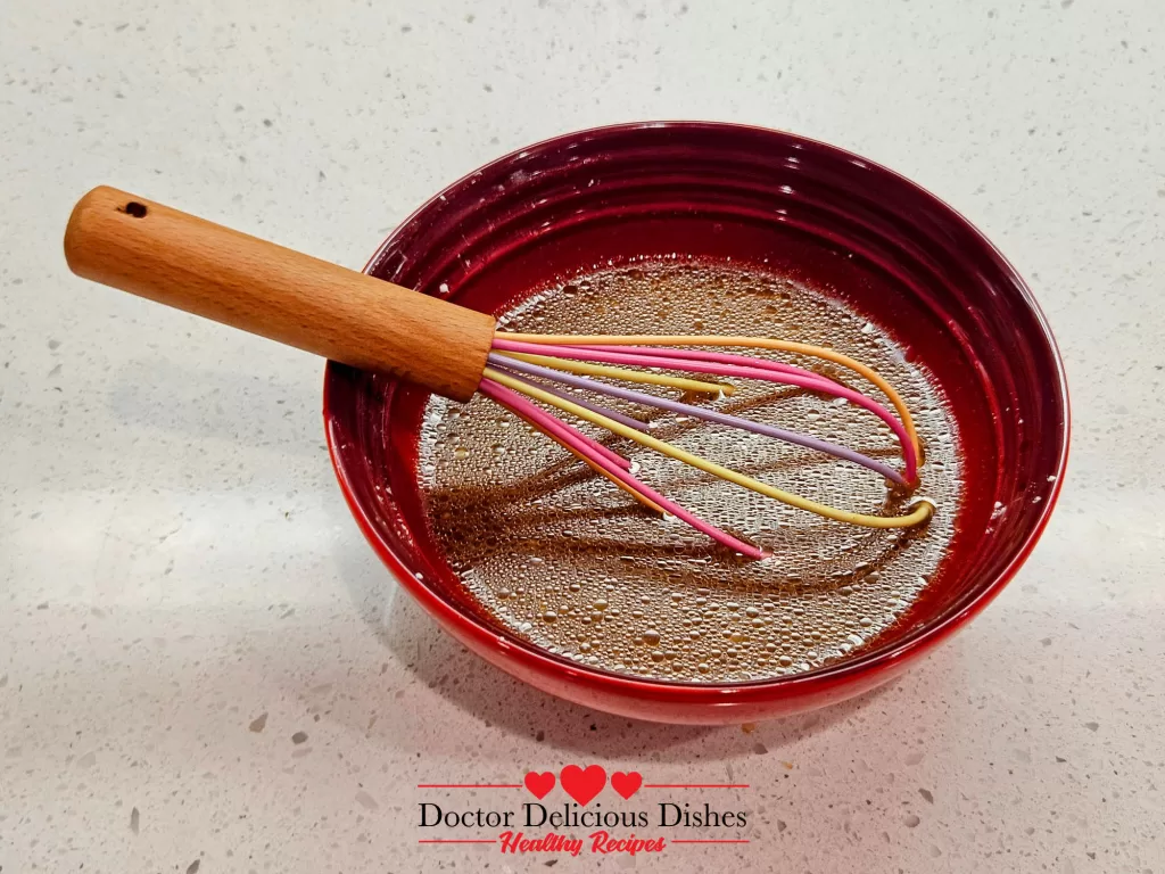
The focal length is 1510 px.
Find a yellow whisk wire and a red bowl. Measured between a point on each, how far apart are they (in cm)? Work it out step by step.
Yellow whisk wire: at (704, 463), depth ≈ 37.2 cm
Red bowl: at (726, 222), depth ≈ 44.1 cm
Offset across the image ≈ 7.0 cm
Depth offset = 44.1 - 37.2 = 6.9 cm
Total distance = √(offset across the image² + depth offset²) = √(7.0² + 6.9²) = 9.8 cm
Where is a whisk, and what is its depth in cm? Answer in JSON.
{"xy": [473, 349], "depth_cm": 36.4}
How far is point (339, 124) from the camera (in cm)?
50.4
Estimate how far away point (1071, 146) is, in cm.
50.3
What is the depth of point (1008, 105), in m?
0.514
